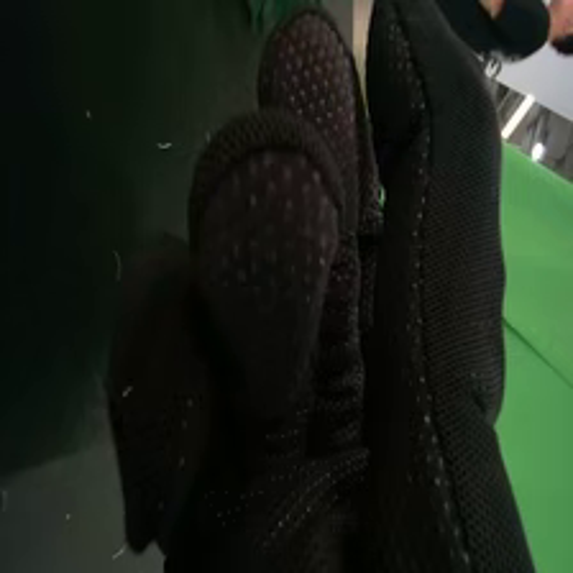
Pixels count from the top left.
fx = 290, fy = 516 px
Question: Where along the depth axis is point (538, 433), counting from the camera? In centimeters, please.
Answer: 105.7 centimeters

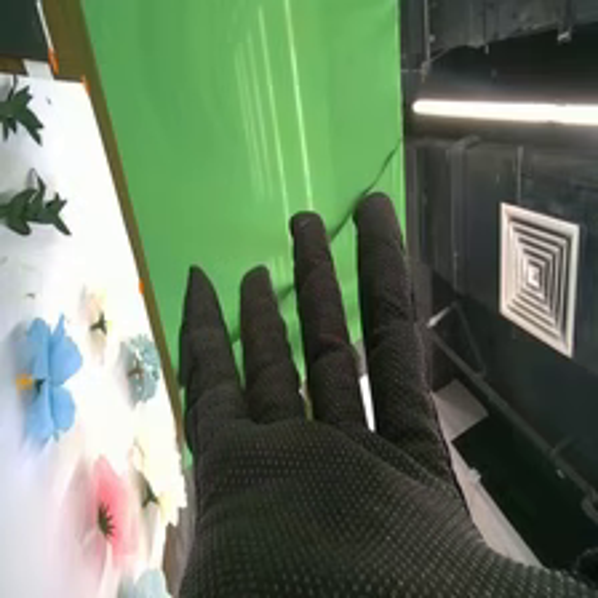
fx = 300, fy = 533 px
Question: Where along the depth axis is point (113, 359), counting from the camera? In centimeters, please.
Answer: 33.6 centimeters

